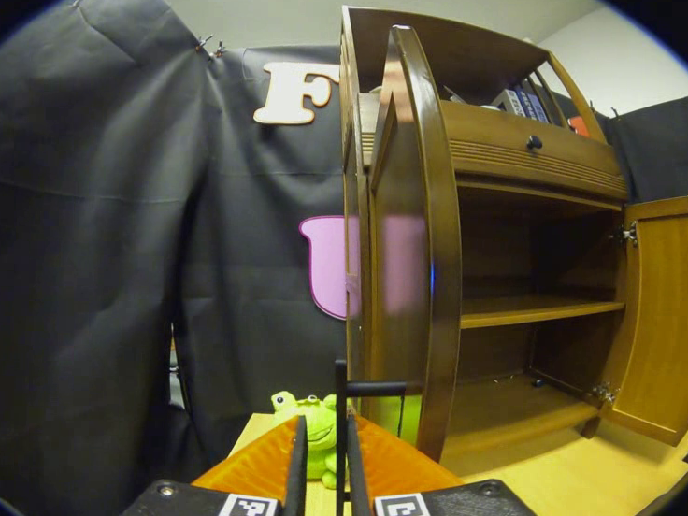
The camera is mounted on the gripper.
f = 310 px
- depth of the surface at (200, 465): 525 millimetres
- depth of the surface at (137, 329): 398 millimetres
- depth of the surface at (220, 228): 708 millimetres
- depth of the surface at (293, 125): 769 millimetres
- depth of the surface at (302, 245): 757 millimetres
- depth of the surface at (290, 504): 54 millimetres
